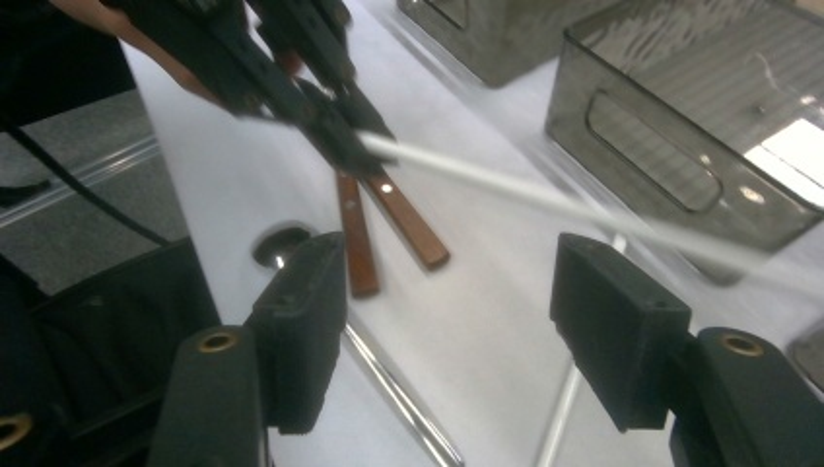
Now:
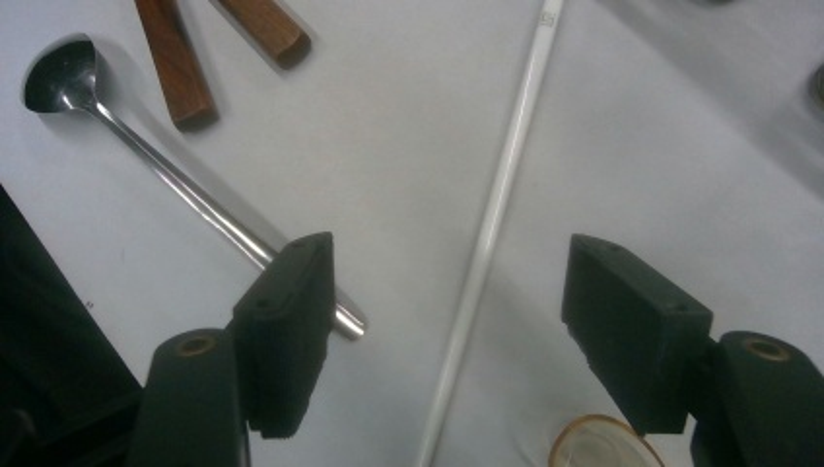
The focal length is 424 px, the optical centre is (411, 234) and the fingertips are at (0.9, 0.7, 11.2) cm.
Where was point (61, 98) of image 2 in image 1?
[278, 261]
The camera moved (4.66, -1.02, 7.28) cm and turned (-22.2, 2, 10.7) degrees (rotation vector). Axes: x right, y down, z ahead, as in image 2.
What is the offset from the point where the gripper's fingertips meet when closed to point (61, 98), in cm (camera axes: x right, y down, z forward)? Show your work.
Match in image 1: (278, 261)
Lens distortion: small
Corrected for the turn = (278, 261) rotated by (22.2, -2, -10.7) degrees = (247, 120)
Parallax in x = 247 - 61 = 186 px
Pixels from centre = 247 - 411 = -164 px
Depth = (focal length * move right - pixels from centre * move ahead) / parallax = (424 * 4.66 - (-164) * 7.28) / 186 = (1975.84 - (-1193.92)) / 186 = 3169.76 / 186 = 17.0 cm
Right of the camera ≈ -14.2 cm
Down from the camera ≈ -5.5 cm
From the fingertips = (right, down, depth) - fingertips = (-14.2, -5.5, 17.0) - (0.9, 0.7, 11.2) = (-15.1, -6.2, 5.8) cm
Between the fingers? no
